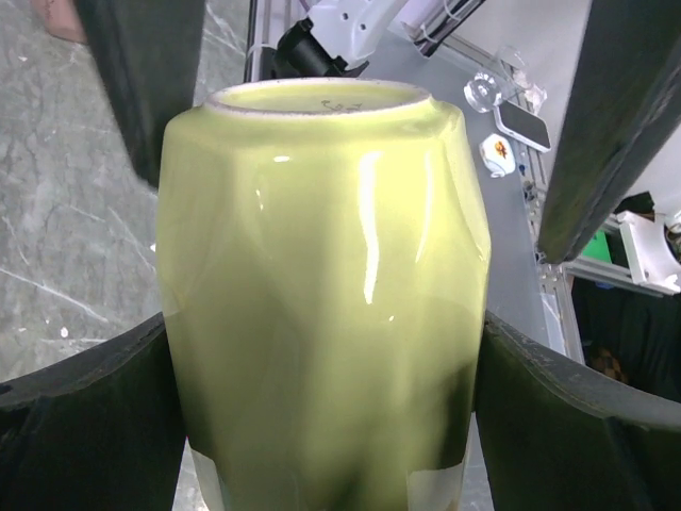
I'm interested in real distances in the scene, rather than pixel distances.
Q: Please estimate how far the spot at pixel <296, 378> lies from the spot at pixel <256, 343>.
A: Approximately 1.0 cm
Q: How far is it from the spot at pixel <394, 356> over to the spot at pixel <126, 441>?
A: Approximately 5.7 cm
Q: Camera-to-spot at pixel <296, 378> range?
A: Approximately 8.4 cm
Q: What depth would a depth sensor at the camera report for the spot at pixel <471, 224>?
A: Approximately 9.2 cm
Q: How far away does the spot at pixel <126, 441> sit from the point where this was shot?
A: Approximately 9.3 cm
